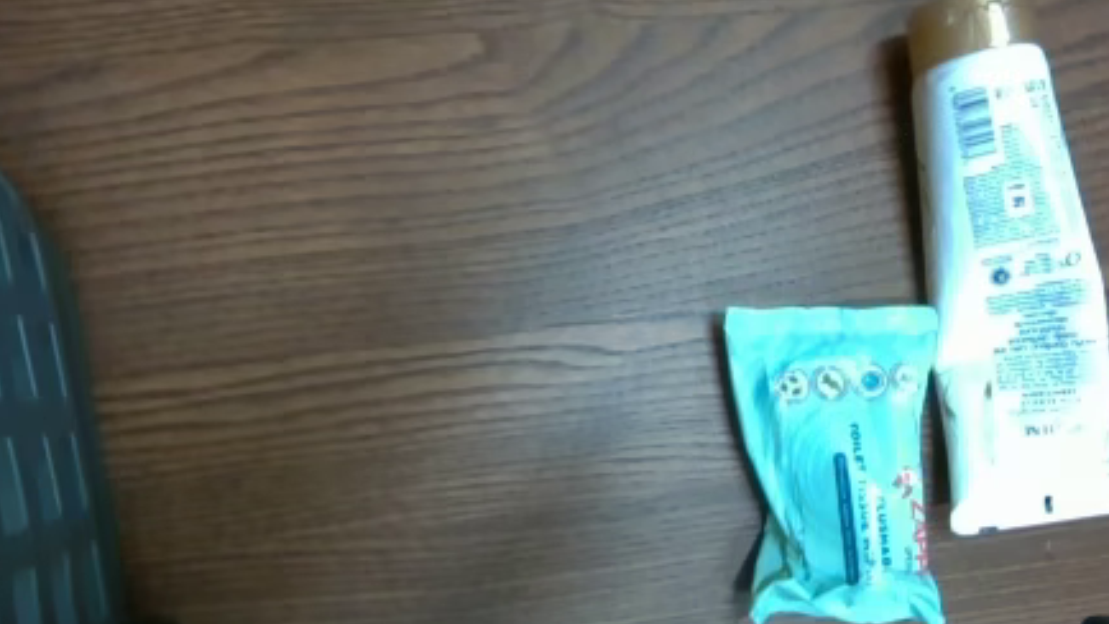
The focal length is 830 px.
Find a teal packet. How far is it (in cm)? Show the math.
Position in the image: (829, 364)
Edge pixels: (831, 307), (839, 619)
Size in pixels = sqrt((839 - 831)^2 + (619 - 307)^2) = 312 px
Actual size ≈ 12.1 cm
Distance = focal length * actual size / size in pixels = 830 * 12.1 / 312 = 32.2 cm
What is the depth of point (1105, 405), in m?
0.316
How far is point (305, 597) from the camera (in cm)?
32.1
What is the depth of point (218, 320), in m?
0.320
